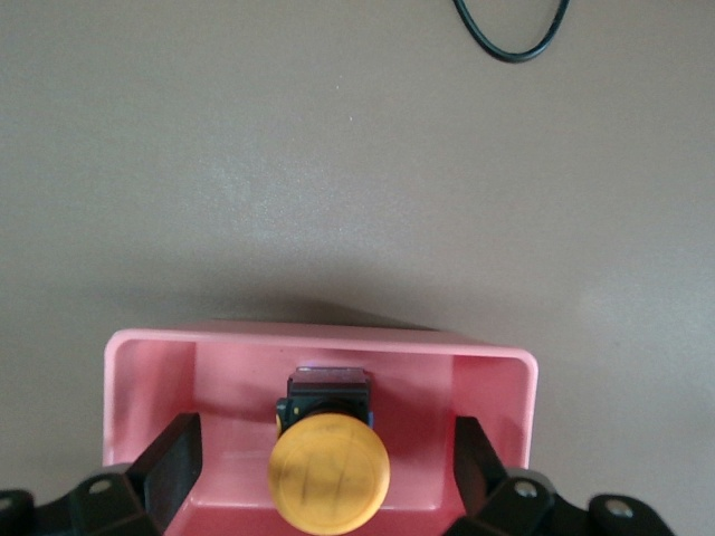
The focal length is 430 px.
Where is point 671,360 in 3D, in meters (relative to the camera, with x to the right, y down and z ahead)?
(0.167, 0.048, 0.229)

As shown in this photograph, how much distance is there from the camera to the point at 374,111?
21.1cm

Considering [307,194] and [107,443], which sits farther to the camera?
[307,194]

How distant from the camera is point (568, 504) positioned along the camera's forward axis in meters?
0.107

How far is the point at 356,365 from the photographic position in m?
0.214

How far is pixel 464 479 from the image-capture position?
0.134 metres

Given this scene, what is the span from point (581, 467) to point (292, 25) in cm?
26.9

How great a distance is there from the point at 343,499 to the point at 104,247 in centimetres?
15.8

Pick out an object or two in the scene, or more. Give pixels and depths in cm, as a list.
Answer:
- pink bin [318,338]: 14.5 cm
- yellow button [329,478]: 13.2 cm

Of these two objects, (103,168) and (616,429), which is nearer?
(103,168)

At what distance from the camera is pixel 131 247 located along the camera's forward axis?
204mm

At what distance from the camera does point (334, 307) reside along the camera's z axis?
0.213 metres

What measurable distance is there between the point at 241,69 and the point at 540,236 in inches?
6.63

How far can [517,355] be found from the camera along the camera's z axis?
150 mm

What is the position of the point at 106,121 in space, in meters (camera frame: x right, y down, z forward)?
(-0.119, -0.070, 0.201)

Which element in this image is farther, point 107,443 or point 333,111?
point 333,111

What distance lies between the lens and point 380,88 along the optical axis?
0.692 feet

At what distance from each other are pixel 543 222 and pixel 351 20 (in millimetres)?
138
